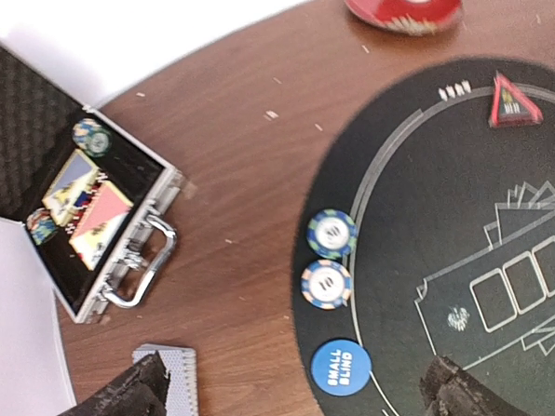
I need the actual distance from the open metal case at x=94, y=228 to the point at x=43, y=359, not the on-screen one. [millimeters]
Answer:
roughly 242 millimeters
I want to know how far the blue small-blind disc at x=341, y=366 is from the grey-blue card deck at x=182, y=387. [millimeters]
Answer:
roughly 146 millimeters
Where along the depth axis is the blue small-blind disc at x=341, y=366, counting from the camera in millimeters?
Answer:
roughly 230 millimeters
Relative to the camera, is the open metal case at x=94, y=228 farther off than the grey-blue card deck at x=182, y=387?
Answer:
yep
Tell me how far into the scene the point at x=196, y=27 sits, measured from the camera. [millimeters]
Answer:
roughly 400 millimeters
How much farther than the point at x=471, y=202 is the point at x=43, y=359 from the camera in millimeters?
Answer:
roughly 93 millimeters
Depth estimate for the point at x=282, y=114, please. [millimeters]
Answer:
roughly 326 millimeters
